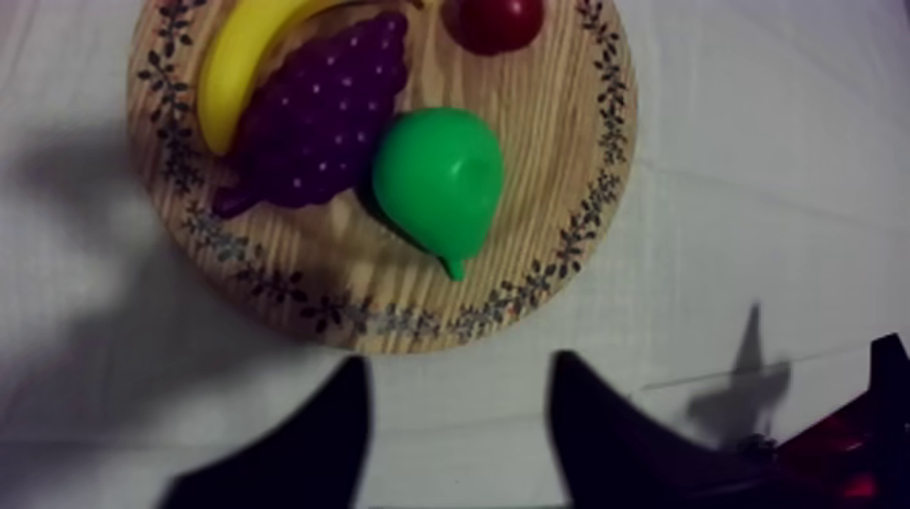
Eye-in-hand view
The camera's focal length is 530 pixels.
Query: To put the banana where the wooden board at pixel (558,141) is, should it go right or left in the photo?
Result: right
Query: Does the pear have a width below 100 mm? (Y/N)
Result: Y
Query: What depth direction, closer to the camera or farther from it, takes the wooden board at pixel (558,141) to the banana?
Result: closer
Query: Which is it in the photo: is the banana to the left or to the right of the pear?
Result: left
